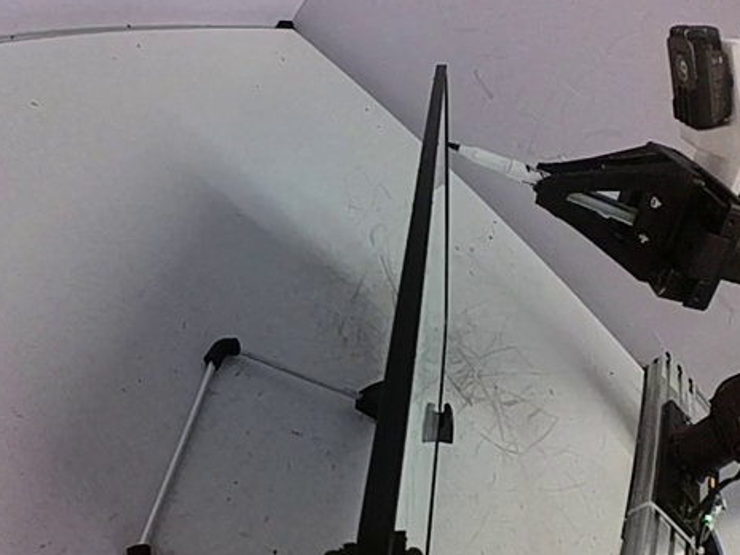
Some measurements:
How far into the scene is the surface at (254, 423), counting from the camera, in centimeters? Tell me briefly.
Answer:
Its depth is about 30.6 cm.
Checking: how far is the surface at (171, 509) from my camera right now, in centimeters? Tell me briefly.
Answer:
Roughly 24.3 cm.
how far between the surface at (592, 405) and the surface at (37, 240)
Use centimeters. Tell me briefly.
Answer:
Somewhere around 53.1 cm.
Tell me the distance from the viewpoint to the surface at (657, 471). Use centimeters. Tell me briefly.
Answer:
The depth is 49.3 cm.
